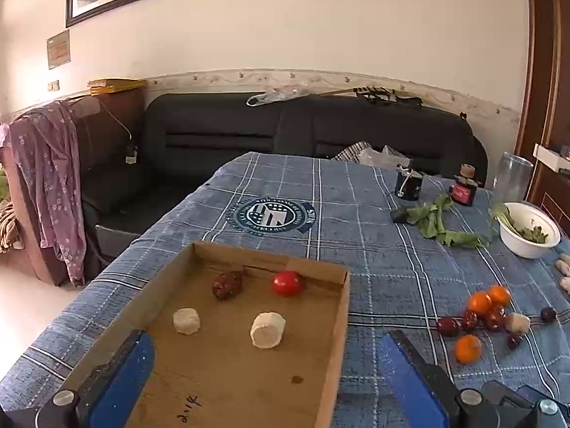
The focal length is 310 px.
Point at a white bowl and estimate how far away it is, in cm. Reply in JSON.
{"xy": [525, 215], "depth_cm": 46.6}
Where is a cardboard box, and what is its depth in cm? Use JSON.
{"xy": [243, 415], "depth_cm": 22.9}
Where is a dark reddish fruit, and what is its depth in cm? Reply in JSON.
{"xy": [445, 325], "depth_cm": 30.3}
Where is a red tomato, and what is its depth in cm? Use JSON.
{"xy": [287, 282], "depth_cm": 35.0}
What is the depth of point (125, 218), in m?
1.279
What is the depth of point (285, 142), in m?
1.402
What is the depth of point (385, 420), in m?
0.226
